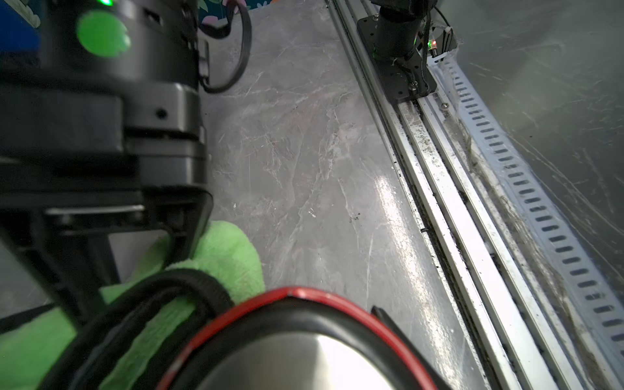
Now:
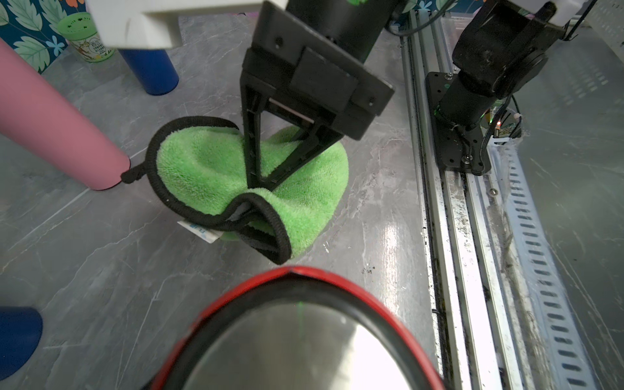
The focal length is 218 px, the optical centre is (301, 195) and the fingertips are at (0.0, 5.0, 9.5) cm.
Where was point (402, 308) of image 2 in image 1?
[393, 238]
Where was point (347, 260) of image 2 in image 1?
[334, 216]
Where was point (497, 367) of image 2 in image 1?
[488, 254]
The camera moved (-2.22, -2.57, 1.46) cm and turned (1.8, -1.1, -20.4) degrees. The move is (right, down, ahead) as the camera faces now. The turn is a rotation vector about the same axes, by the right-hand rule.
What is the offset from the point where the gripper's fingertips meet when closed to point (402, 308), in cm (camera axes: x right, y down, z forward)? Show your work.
Same point in image 1: (393, 238)
Lens distortion: small, but non-square pixels can throw off triangulation
Depth by eye ≈ 24.6 cm
Right of the camera ≈ 11.4 cm
Down from the camera ≈ 11.9 cm
Offset = (right, down, depth) - fingertips = (11.4, 11.9, 24.6) - (0.0, 5.0, 9.5) = (11.4, 6.9, 15.1) cm
Between the fingers? no
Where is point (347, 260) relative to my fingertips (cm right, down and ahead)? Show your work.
Same point in image 1: (334, 216)
Lens distortion: small, but non-square pixels can throw off triangulation
Depth by eye ≈ 26.9 cm
Right of the camera ≈ 5.7 cm
Down from the camera ≈ 7.5 cm
Offset = (right, down, depth) - fingertips = (5.7, 7.5, 26.9) - (0.0, 5.0, 9.5) = (5.7, 2.5, 17.4) cm
Between the fingers? no
